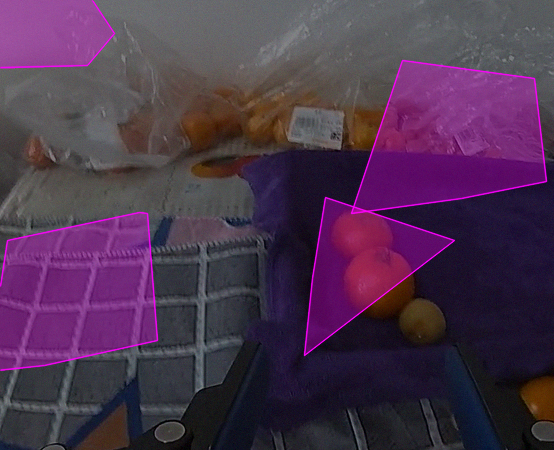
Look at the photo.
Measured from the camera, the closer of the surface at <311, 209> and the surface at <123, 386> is the surface at <123, 386>.
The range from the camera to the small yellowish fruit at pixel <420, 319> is 21.9 cm.
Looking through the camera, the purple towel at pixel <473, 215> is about 32.8 cm away.
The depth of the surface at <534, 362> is 19.1 cm.
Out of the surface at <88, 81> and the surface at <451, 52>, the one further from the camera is the surface at <451, 52>.
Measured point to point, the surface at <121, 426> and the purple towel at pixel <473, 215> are 30.9 cm apart.
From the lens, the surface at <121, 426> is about 19.2 cm away.
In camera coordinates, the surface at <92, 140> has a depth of 34.5 cm.
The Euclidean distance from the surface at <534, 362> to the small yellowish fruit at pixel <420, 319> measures 7.2 cm.
